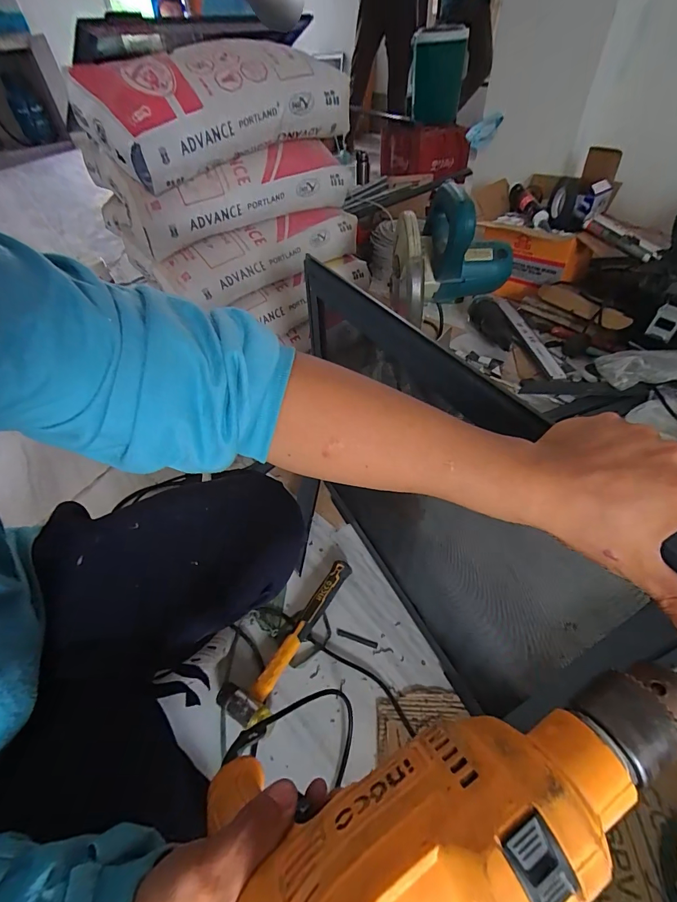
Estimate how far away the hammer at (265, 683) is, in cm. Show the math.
Edges: (351, 570), (223, 711)
Real size across the line of sight: about 32.2 cm
Size in the image = sqrt((351 - 223)^2 + (711 - 570)^2) = 190 px
Focal length: about 390 px
Distance = focal length * real size / size in the image = 390 * 32.2 / 190 = 66.1 cm
